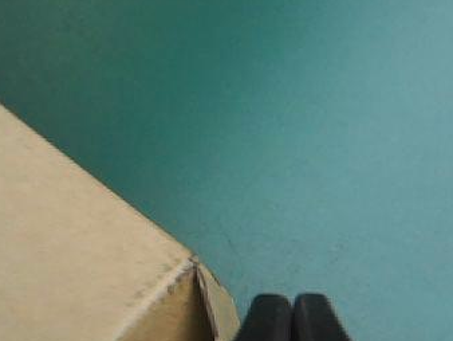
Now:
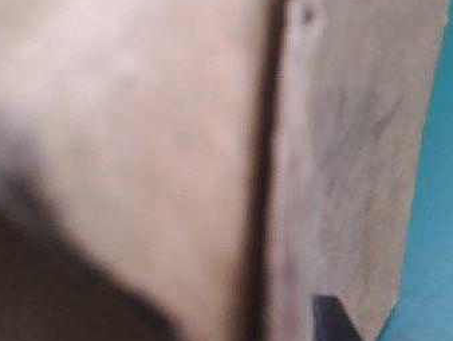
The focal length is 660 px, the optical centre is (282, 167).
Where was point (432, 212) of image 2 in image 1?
[207, 193]
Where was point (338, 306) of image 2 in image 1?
on the gripper
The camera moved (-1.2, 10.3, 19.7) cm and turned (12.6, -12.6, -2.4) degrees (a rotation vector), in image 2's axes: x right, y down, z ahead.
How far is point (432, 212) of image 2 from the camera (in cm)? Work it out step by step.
In image 1: (207, 193)
Lens distortion: small
Corrected for the turn = (207, 193) rotated by (-12.6, 12.6, 2.4) degrees = (349, 342)
Shift in y = 342 - 212 = 130 px
Pixels from centre = 342 - 167 = 175 px
Depth = (focal length * move down - pixels from centre * move ahead) / shift = (660 * 10.3 - 175 * 19.7) / 130 = (6798 - 3447.5) / 130 = 3350.5 / 130 = 25.8 cm
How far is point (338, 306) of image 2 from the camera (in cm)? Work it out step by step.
In image 1: it moves with the camera, so can't triangulate
Estimated depth ~ 11.3 cm
